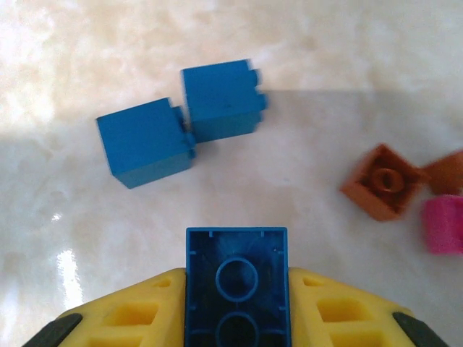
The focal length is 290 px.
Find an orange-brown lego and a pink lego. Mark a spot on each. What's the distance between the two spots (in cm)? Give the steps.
Orange-brown lego: at (383, 183), depth ~ 15.8 cm
Pink lego: at (443, 212), depth ~ 15.6 cm
Offset in the image plane ~ 3.6 cm
Depth offset = 15.8 - 15.6 = 0.2 cm
Distance = sqrt(offset in the image plane**2 + depth offset**2) = sqrt(3.6**2 + 0.2**2) = 3.6 cm
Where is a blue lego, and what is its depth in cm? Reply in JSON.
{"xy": [236, 303], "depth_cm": 9.3}
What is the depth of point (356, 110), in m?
0.191
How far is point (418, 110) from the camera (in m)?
0.195
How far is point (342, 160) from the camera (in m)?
0.180
